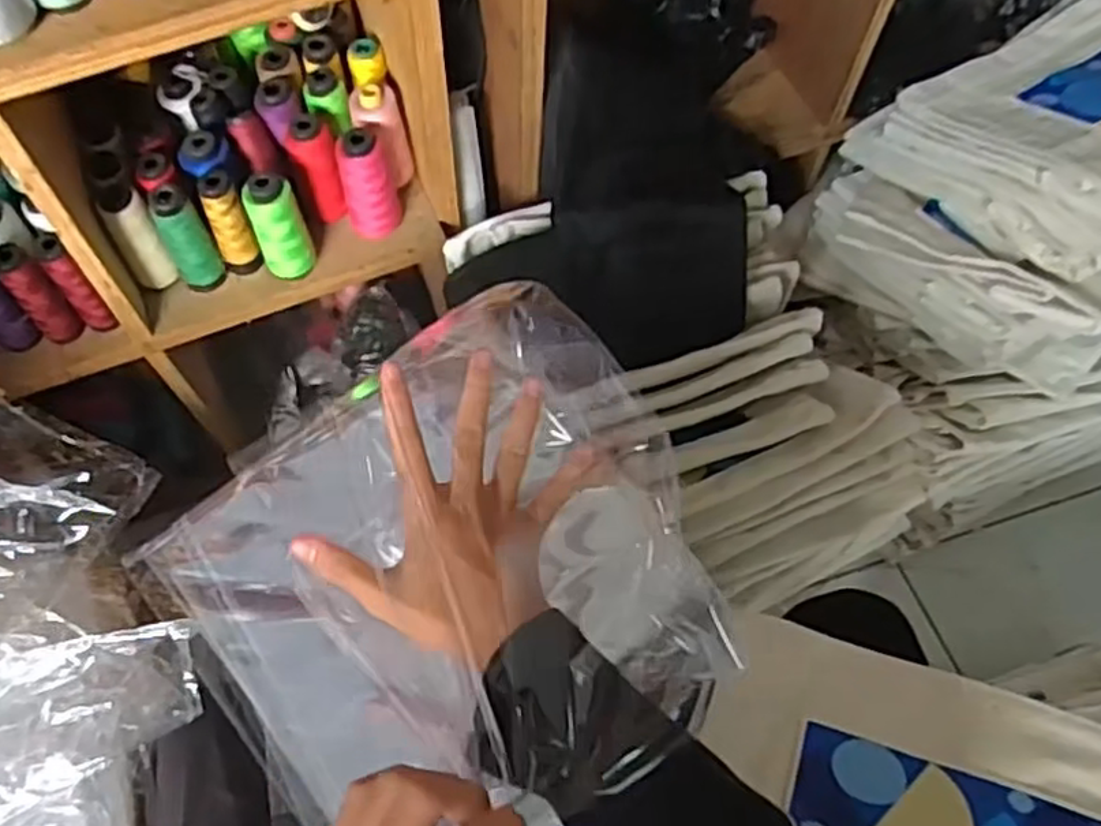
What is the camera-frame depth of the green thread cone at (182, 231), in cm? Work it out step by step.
Edge pixels: (161, 184), (213, 289)
Real size across the view ≈ 11.5 cm
Size in the image = sqrt((213 - 161)^2 + (289 - 184)^2) = 117 px
Focal length ≈ 860 px
Distance from the camera = focal length * real size / size in the image = 860 * 11.5 / 117 = 84.5 cm
